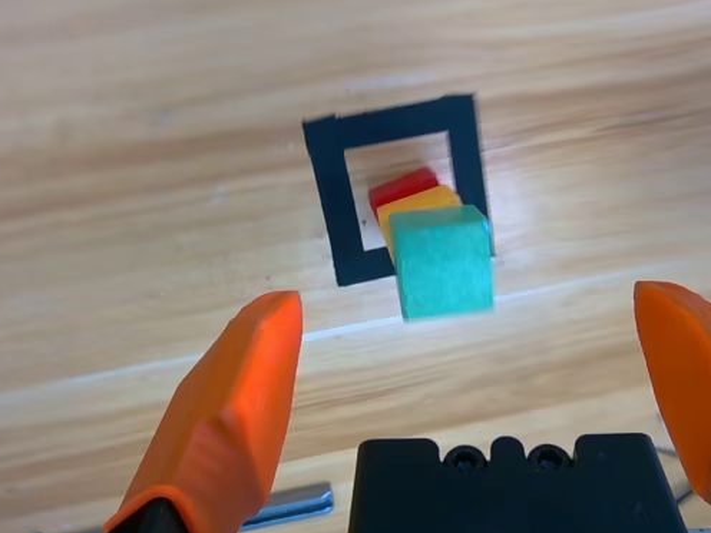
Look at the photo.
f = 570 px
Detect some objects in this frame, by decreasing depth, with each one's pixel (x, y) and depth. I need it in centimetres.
- red cube: [422, 179]; 32.7 cm
- yellow cube: [440, 197]; 29.6 cm
- green cube: [442, 257]; 23.6 cm

